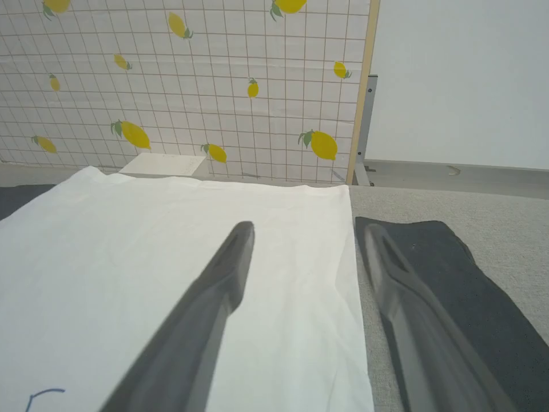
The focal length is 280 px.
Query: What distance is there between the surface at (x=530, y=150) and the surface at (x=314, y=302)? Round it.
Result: approx. 115 centimetres
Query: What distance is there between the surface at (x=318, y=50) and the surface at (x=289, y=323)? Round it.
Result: approx. 69 centimetres
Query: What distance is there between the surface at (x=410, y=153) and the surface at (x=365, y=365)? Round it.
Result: approx. 97 centimetres
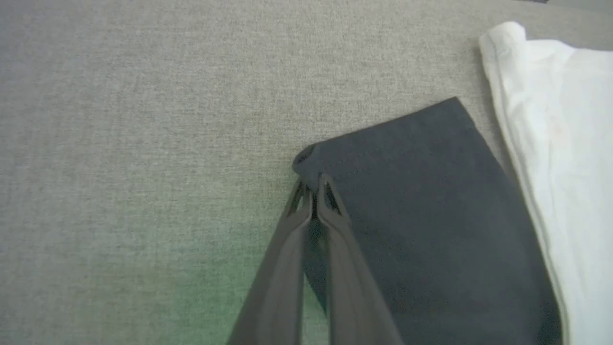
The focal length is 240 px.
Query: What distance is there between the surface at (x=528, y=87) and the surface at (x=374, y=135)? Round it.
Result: approx. 9 centimetres
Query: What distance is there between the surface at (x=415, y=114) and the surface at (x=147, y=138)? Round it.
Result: approx. 15 centimetres
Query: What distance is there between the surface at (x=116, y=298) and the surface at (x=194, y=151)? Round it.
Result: approx. 8 centimetres
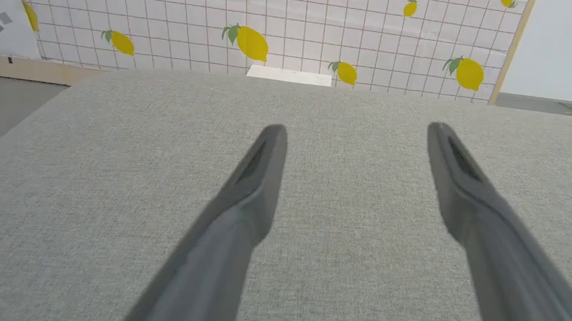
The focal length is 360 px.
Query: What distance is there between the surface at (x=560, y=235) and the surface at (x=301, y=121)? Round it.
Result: approx. 25 centimetres
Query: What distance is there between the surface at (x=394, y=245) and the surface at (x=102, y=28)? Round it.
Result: approx. 100 centimetres
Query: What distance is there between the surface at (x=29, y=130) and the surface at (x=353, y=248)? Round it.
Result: approx. 32 centimetres
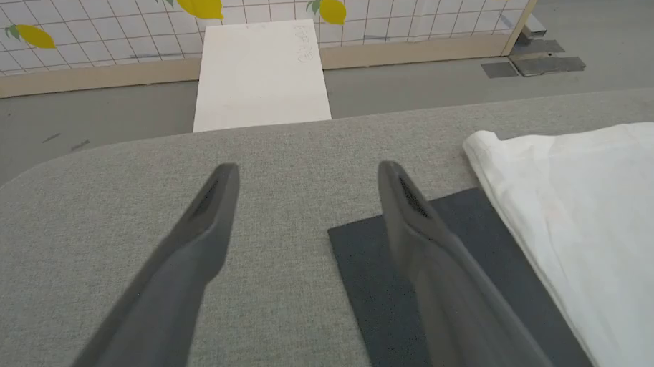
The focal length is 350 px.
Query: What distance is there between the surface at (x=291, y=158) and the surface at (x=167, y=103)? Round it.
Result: approx. 61 centimetres
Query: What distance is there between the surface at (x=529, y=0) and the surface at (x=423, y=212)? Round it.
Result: approx. 84 centimetres
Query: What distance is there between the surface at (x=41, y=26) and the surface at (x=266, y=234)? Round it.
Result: approx. 73 centimetres
